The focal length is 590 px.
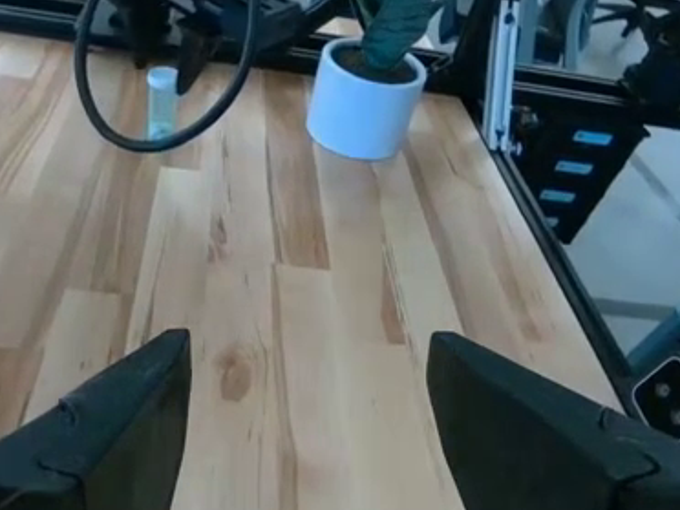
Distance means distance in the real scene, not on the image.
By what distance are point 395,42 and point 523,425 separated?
472 mm

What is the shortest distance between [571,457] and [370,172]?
480 mm

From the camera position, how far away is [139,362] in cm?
8.6

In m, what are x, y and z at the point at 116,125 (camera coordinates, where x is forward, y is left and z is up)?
(0.501, 0.197, 0.114)

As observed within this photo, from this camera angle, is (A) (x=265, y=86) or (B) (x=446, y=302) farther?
(A) (x=265, y=86)

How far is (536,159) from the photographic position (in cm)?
76.0

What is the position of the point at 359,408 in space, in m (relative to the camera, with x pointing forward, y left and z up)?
(0.352, -0.010, -0.090)

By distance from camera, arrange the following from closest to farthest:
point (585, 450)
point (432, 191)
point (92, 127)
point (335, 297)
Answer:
point (585, 450) < point (335, 297) < point (92, 127) < point (432, 191)

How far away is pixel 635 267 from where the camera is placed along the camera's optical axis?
213.7cm

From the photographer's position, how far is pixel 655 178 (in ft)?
8.734

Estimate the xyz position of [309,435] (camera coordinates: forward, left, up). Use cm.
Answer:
(32.9, 1.8, -10.1)

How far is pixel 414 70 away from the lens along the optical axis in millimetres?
552

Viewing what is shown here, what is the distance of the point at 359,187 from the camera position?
518 millimetres

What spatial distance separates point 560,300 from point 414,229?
122mm

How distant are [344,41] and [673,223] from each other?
7.365 feet

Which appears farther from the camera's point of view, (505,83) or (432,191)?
(505,83)

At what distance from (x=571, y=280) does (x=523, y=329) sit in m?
0.083

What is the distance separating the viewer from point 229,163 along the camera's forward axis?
0.498 m

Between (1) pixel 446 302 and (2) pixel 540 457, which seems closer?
(2) pixel 540 457

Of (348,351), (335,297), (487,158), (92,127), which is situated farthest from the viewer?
(487,158)

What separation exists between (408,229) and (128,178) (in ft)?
0.749

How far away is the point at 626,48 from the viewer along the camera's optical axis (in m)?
3.406

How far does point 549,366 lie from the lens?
16.42 inches
